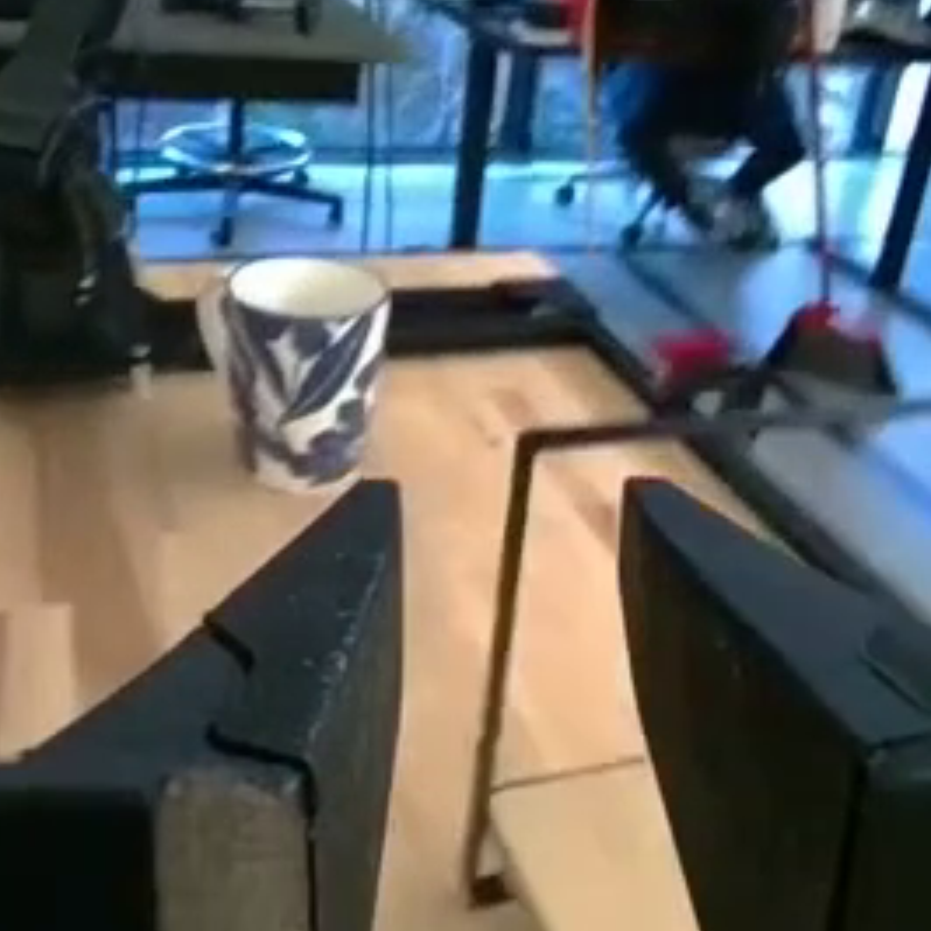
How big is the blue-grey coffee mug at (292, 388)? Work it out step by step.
Physical size ≈ 12.3 cm
Opposite edges: (292, 260), (292, 488)
Apparent size = 488 - 260 = 228 px
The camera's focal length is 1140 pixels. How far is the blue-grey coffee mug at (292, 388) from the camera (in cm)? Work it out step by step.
Depth = focal length * physical size / apparent size = 1140 * 12.3 / 228 = 61.5 cm
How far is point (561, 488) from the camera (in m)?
0.640
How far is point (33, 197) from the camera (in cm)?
63.0
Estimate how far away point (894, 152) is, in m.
3.907
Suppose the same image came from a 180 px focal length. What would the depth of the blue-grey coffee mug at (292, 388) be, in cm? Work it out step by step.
Depth = focal length * physical size / apparent size = 180 * 12.3 / 228 = 9.7 cm
